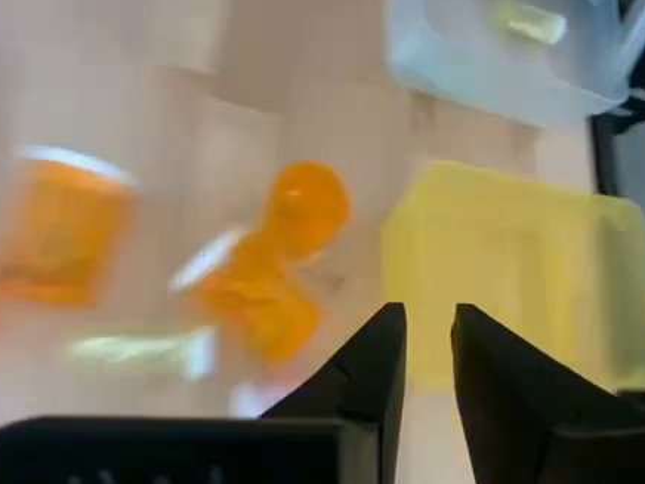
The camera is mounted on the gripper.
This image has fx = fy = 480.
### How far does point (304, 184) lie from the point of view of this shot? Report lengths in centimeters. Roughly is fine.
about 22 cm

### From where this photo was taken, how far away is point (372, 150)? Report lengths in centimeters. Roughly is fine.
about 33 cm

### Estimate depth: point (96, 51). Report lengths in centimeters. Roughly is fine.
about 27 cm

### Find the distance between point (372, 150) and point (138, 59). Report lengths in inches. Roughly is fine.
about 6 in

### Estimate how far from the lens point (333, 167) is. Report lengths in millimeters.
about 312 mm

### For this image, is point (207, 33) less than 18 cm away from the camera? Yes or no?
no

